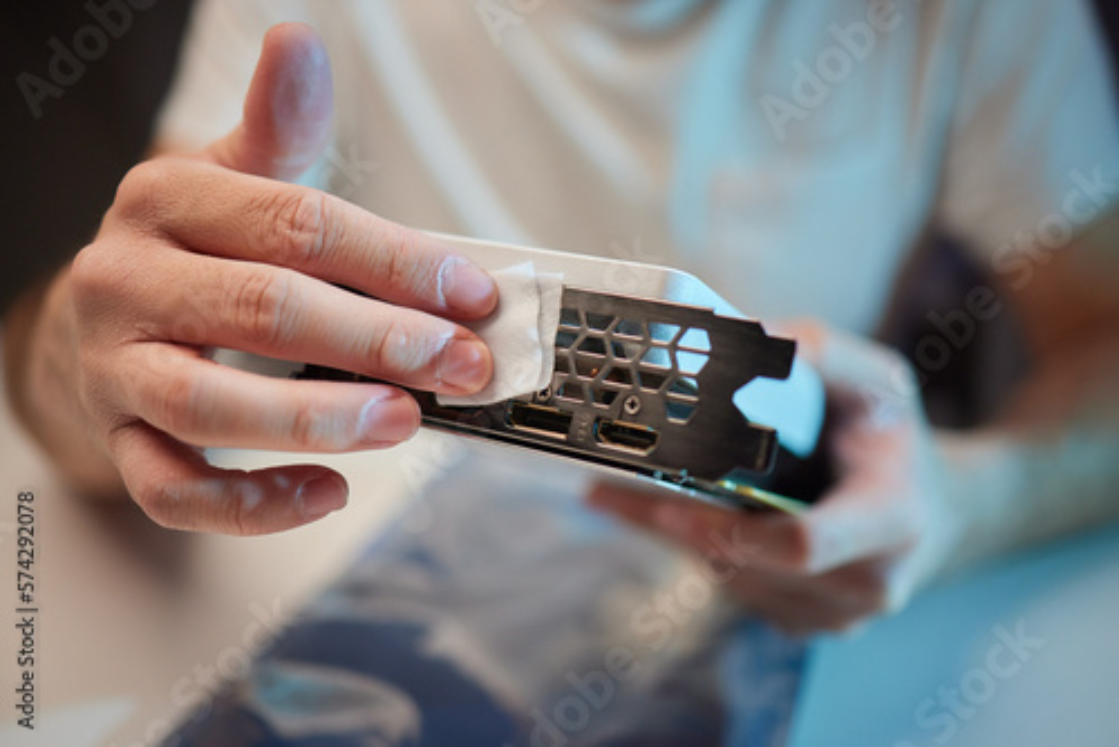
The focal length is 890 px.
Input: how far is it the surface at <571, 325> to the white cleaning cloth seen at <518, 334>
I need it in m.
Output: approximately 0.013 meters
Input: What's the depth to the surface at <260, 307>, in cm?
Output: approximately 21.3 centimeters
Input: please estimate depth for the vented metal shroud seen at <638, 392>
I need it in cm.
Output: approximately 20.4 centimeters
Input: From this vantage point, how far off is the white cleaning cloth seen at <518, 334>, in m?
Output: approximately 0.206 meters
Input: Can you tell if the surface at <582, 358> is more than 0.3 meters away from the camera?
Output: no
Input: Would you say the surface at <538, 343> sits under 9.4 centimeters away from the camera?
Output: no
